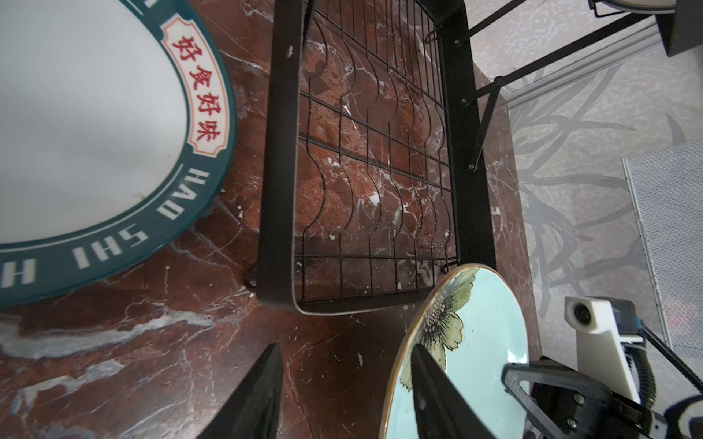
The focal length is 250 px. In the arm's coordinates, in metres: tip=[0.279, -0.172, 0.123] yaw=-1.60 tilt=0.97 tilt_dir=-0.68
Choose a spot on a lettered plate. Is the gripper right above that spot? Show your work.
Lettered plate: at (118, 119)
Spot straight below the gripper: (247, 325)
Offset right in the image ≈ -0.086 m
Offset up in the image ≈ 0.113 m
Image right, in the arm's axes = (cos(yaw), sin(yaw)) = (cos(-1.60), sin(-1.60)) = (-0.029, -1.000)
Image up, in the arm's axes = (-sin(yaw), cos(yaw)) = (1.000, -0.029)
Move = offset right * image right + offset up * image up = -0.086 * (-0.029, -1.000) + 0.113 * (1.000, -0.029) = (0.115, 0.083) m
New position = tip + move = (0.279, -0.172) + (0.115, 0.083) = (0.394, -0.089) m
Length of the move = sqrt(0.115^2 + 0.083^2) = 0.142 m
Lined up (within 0.02 m)? 0.142 >= 0.02, so no
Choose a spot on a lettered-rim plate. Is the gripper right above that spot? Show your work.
Lettered-rim plate: at (69, 256)
Spot straight below the gripper: (247, 325)
Offset right in the image ≈ -0.091 m
Offset up in the image ≈ 0.038 m
Image right, in the arm's axes = (cos(yaw), sin(yaw)) = (cos(-1.60), sin(-1.60)) = (-0.029, -1.000)
Image up, in the arm's axes = (-sin(yaw), cos(yaw)) = (1.000, -0.029)
Move = offset right * image right + offset up * image up = -0.091 * (-0.029, -1.000) + 0.038 * (1.000, -0.029) = (0.041, 0.090) m
New position = tip + move = (0.279, -0.172) + (0.041, 0.090) = (0.320, -0.082) m
Length of the move = sqrt(0.041^2 + 0.090^2) = 0.099 m
Lined up (within 0.02 m)? 0.099 >= 0.02, so no
